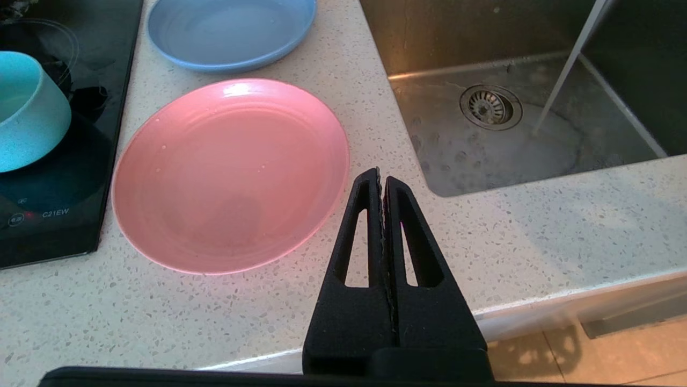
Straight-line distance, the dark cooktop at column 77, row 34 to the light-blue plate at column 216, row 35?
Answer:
Roughly 17.4 cm.
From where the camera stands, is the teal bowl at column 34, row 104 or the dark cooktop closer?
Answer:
The teal bowl is closer.
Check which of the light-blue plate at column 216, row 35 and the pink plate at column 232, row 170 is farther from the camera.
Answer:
I'd go with the light-blue plate.
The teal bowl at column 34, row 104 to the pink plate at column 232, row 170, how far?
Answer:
About 17.0 cm, straight-line.
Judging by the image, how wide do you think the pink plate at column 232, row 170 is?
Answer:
roughly 19.7 cm
